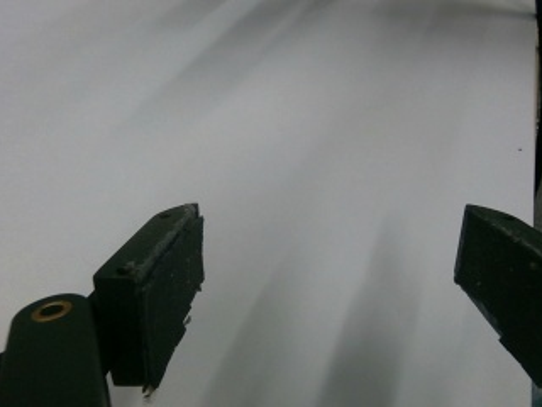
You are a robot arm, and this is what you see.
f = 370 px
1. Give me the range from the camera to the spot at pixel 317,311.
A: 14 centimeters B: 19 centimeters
A
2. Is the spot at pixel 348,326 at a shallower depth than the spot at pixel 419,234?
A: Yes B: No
A
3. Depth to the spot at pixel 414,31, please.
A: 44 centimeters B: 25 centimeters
B
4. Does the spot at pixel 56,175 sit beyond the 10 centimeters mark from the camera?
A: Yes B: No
A
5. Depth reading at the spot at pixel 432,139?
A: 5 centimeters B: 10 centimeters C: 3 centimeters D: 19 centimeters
D
